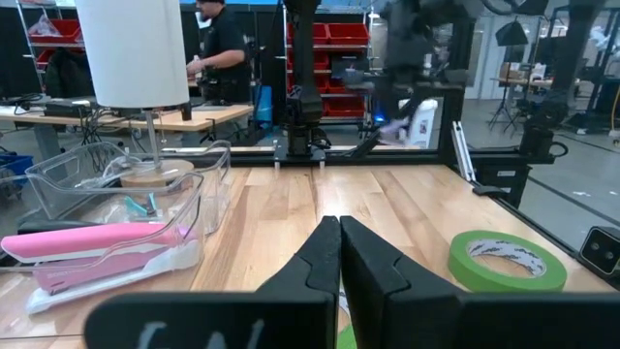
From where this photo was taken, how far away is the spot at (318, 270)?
It's about 6.7 cm away.
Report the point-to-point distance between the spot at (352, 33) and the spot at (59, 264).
I'd say 426.8 cm.
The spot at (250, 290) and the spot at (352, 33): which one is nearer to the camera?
It's the spot at (250, 290).
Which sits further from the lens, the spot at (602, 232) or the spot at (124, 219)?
Probably the spot at (124, 219).
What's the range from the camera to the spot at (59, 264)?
About 32.4 cm from the camera.
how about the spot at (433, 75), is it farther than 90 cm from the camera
no
